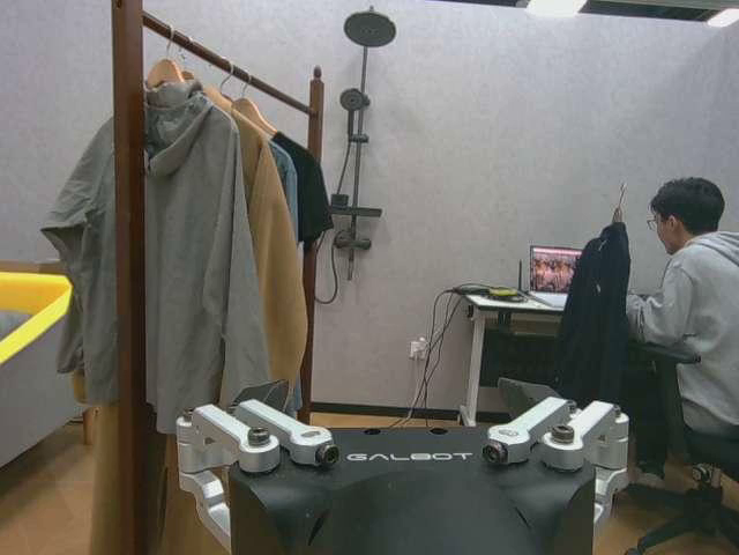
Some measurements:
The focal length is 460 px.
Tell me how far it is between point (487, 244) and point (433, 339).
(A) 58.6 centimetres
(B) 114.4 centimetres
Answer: (A)
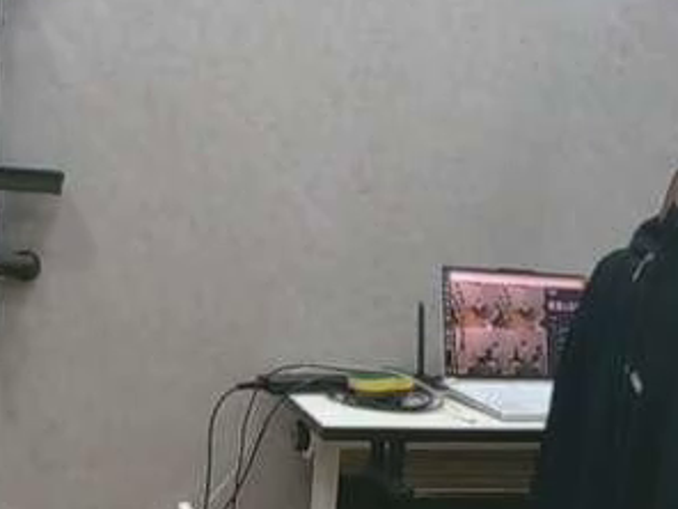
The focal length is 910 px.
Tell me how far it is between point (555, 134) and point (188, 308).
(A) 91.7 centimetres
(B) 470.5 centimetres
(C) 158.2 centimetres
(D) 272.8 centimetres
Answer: (A)
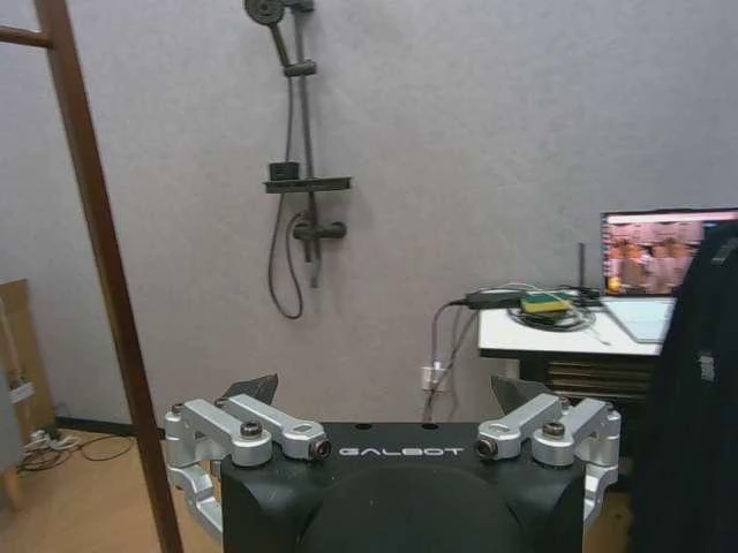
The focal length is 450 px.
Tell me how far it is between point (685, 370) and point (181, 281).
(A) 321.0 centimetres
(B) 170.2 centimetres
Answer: (B)
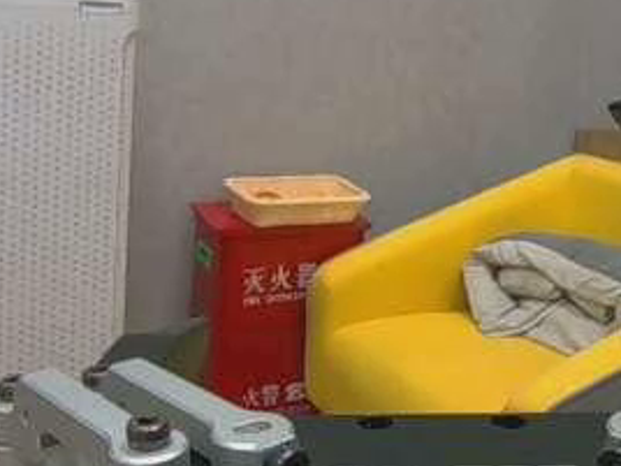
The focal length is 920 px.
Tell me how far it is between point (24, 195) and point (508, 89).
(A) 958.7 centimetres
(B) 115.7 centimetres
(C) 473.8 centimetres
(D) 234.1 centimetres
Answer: (B)
